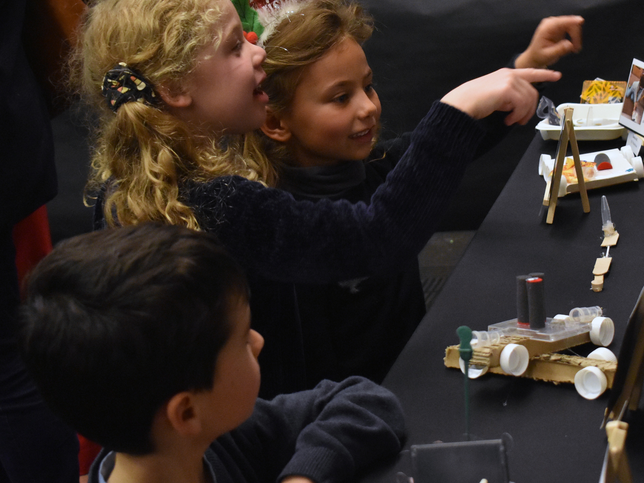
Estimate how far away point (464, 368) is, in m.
0.965
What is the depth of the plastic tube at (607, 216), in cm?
155.8
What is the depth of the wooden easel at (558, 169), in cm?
168.1
